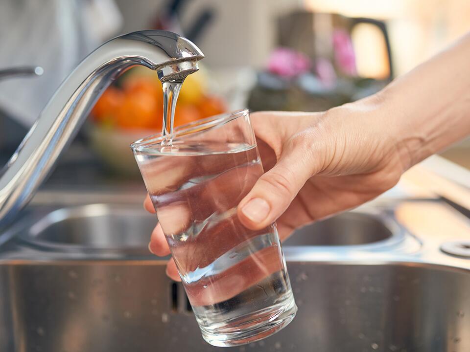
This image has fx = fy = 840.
[request] Please report the distance between the lens and point column 31, row 247.
[reply] The depth is 67.2 cm.
[request] i need the depth for the clear glass tumbler
[reply] The clear glass tumbler sits about 49.3 cm away.
[request] Need depth of point column 169, row 70 from the camera.
[reply] Depth: 48.6 cm.
[request] Roughly how far is the clear glass tumbler at column 215, row 229 from point column 169, row 70 in the actual scene?
[reply] It's about 9.7 cm.
